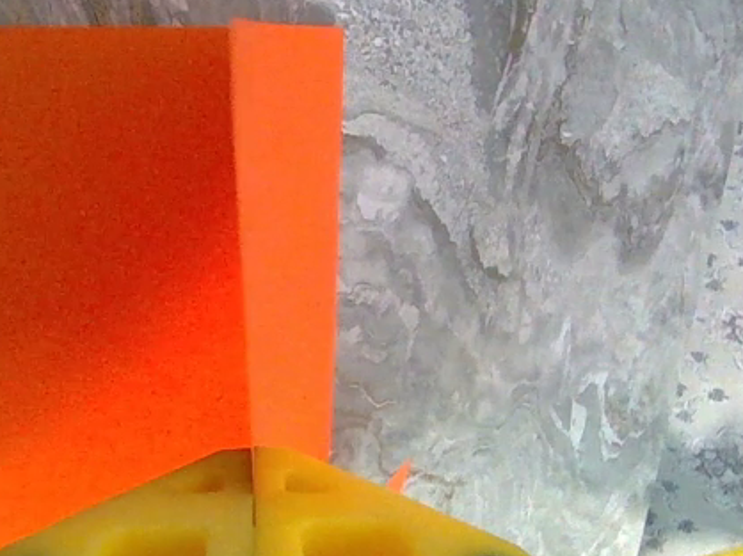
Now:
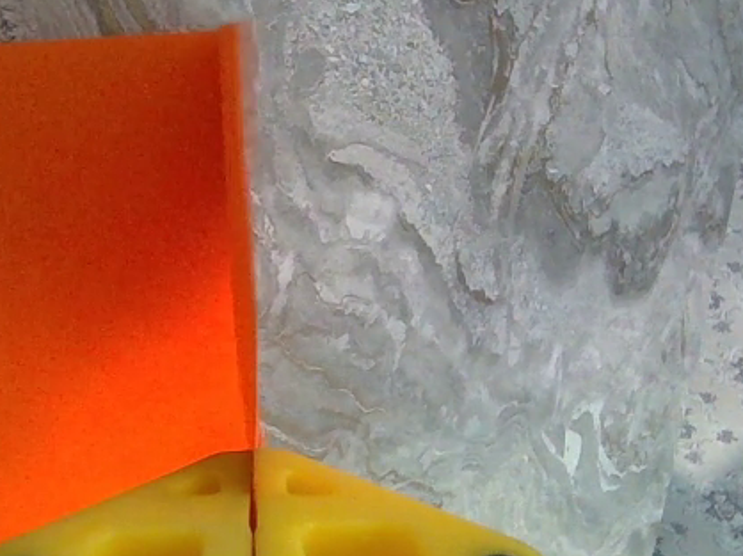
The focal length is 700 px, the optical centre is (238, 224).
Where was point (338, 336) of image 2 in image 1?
[349, 328]
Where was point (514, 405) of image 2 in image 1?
[524, 384]
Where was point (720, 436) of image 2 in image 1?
[711, 394]
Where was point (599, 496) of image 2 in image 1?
[601, 465]
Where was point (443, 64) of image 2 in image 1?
[460, 20]
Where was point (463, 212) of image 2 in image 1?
[478, 183]
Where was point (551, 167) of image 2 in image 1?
[566, 131]
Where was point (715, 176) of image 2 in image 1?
[717, 133]
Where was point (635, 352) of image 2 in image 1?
[638, 319]
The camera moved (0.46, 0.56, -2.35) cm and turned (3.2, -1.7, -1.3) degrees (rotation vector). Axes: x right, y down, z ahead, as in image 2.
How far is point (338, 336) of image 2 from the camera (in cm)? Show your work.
In image 1: (349, 328)
Lens distortion: small
Corrected for the turn = (349, 328) rotated by (-3.2, 1.7, 1.3) degrees = (369, 372)
Shift in y = 372 - 336 = 36 px
Pixels from centre = 372 - 224 = 148 px
Depth = (focal length * move down - pixels from centre * move ahead) / shift = (700 * 0.56 - 148 * (-2.35)) / 36 = (392 - (-347.8)) / 36 = 739.8 / 36 = 20.5 cm
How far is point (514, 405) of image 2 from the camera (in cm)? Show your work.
In image 1: (524, 384)
Lens distortion: small
Corrected for the turn = (524, 384) rotated by (-3.2, 1.7, 1.3) degrees = (549, 435)
Shift in x = 549 - 514 = 35 px
Pixels from centre = 549 - 238 = 311 px
Depth = (focal length * move right - pixels from centre * move ahead) / shift = (700 * 0.46 - 311 * (-2.35)) / 35 = (322 - (-730.85)) / 35 = 1052.85 / 35 = 30.1 cm
